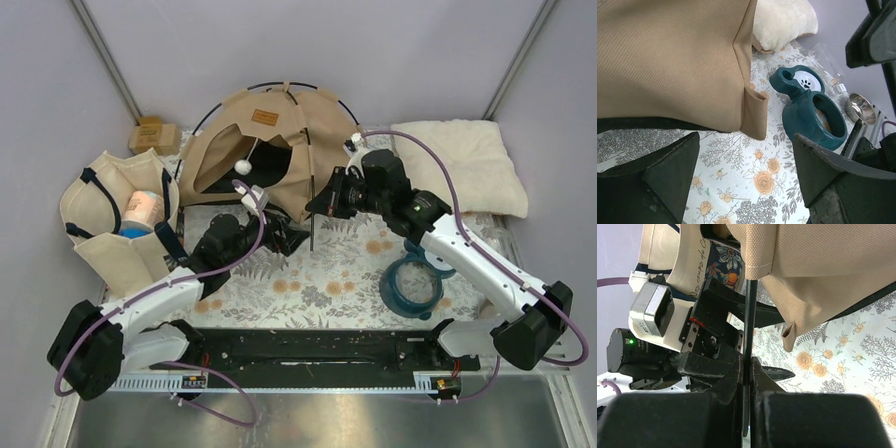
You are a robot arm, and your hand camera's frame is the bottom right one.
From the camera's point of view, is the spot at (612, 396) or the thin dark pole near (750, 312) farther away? spot at (612, 396)
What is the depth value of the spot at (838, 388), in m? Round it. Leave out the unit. 0.36
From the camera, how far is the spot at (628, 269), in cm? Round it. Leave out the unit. 56
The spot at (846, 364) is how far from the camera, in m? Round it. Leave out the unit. 0.35
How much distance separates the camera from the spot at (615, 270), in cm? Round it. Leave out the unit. 54
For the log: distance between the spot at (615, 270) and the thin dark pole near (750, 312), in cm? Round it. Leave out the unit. 62
